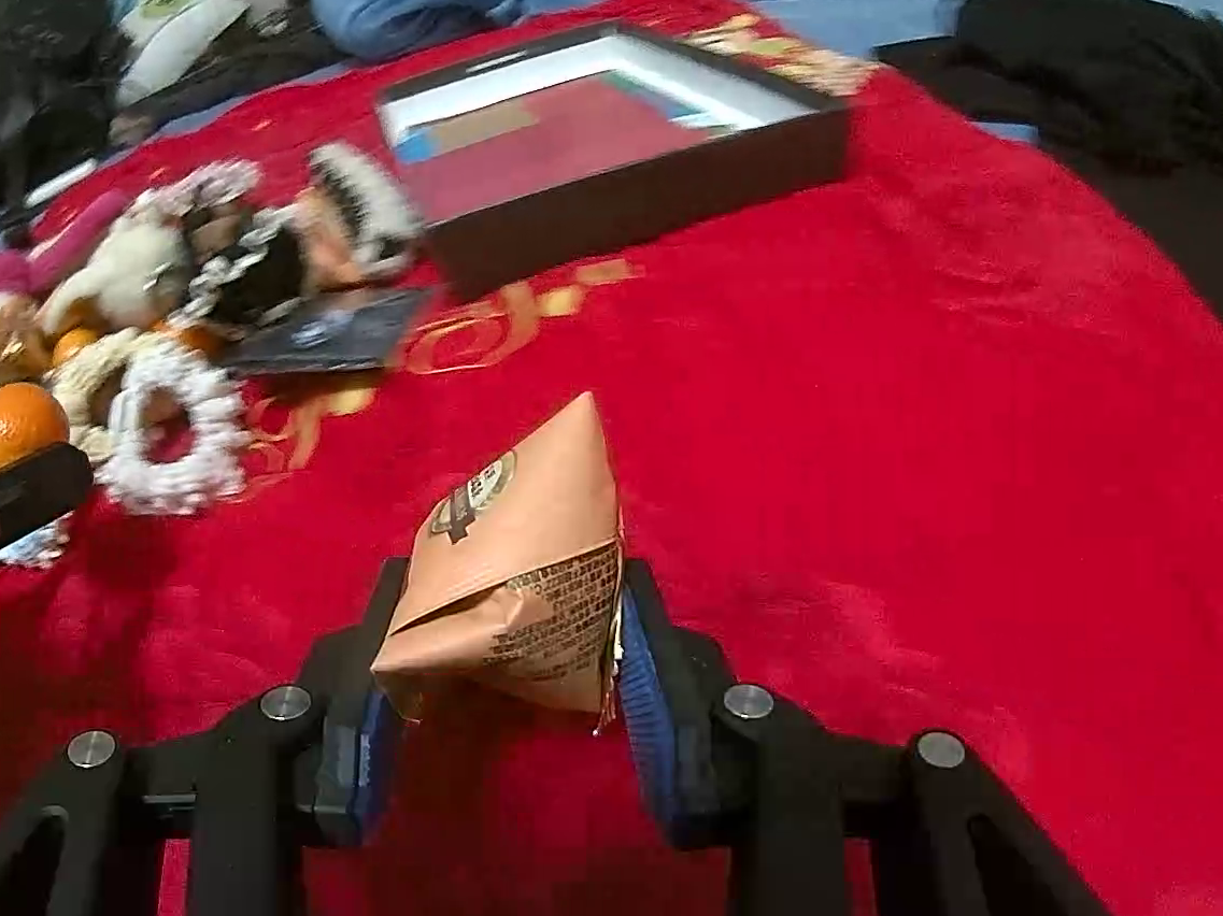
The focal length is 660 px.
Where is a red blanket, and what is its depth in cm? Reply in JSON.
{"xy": [938, 446], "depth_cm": 16.5}
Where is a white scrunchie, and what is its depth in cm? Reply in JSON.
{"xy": [209, 471], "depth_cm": 22.3}
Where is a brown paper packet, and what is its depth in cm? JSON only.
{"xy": [508, 601], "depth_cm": 9.0}
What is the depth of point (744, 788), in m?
0.066
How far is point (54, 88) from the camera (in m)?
0.821
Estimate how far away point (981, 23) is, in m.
0.379
